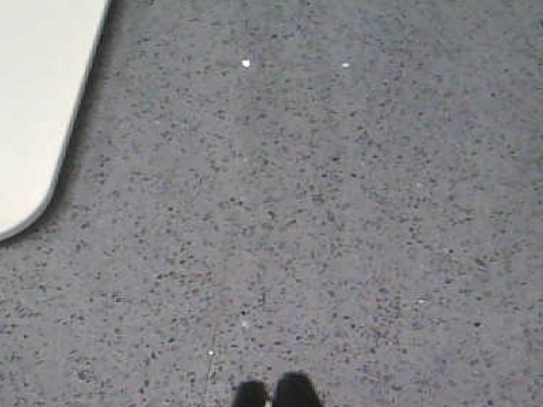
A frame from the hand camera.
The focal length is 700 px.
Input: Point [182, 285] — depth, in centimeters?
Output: 33.3 cm.
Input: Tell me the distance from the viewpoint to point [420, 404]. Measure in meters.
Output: 0.298 m.
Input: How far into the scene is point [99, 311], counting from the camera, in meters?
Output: 0.327 m.
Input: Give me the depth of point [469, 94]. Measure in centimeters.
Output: 39.8 cm.
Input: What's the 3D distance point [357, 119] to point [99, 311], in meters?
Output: 0.173 m.
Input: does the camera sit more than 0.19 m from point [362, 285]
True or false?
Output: True.
